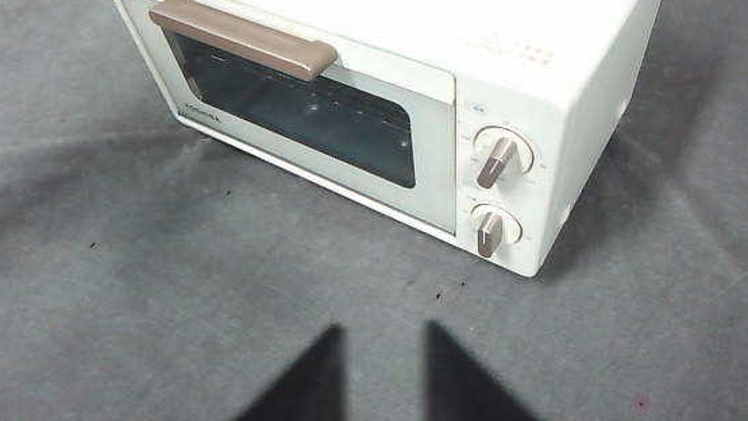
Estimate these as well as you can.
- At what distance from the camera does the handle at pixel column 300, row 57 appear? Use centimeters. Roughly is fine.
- roughly 37cm
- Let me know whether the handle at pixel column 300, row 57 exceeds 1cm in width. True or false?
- true
